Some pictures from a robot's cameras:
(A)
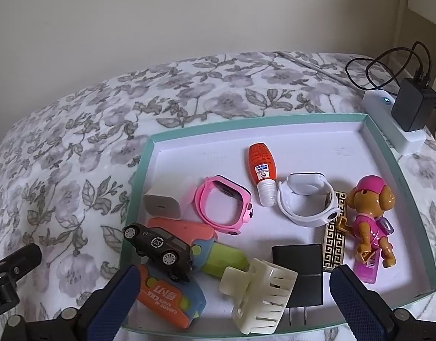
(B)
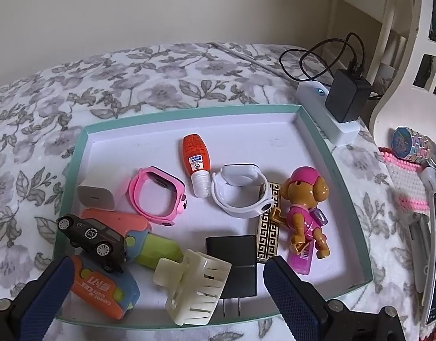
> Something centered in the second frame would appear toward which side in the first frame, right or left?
right
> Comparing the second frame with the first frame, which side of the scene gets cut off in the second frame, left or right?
left
